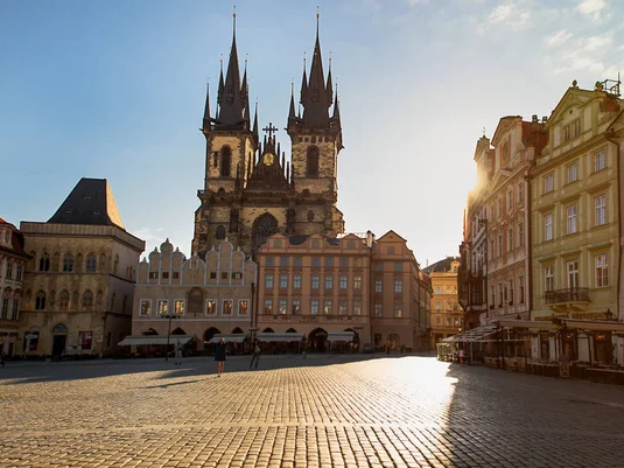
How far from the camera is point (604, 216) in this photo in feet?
105

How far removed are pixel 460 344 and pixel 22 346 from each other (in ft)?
133

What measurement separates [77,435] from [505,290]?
1414 inches

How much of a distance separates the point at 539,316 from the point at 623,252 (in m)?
7.77

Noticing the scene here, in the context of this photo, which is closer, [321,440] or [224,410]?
[321,440]

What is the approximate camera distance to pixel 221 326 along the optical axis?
75586 mm

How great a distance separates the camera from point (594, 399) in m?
19.0

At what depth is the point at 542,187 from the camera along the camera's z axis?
125ft

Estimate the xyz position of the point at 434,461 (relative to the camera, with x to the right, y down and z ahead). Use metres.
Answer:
(1.57, 2.91, 9.28)

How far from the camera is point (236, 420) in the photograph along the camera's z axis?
13474 millimetres

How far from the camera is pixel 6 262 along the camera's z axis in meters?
64.9

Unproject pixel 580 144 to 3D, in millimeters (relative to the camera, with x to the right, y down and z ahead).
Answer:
(12649, -4234, 34171)

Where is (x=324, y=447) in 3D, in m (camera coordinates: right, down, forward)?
(0.18, 3.02, 10.28)

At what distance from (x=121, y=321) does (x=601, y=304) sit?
185 ft

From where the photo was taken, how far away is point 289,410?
15606mm

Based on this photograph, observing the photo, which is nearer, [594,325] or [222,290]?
[594,325]

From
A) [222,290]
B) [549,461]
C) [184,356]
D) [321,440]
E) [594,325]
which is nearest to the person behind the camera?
[549,461]

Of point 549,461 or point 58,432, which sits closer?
point 549,461

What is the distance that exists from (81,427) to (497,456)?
6.84m

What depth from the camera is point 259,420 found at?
44.4 feet

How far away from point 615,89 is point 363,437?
30167 millimetres

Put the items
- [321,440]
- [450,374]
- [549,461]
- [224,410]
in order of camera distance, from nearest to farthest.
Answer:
[549,461]
[321,440]
[224,410]
[450,374]

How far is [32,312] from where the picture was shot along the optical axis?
6949 cm
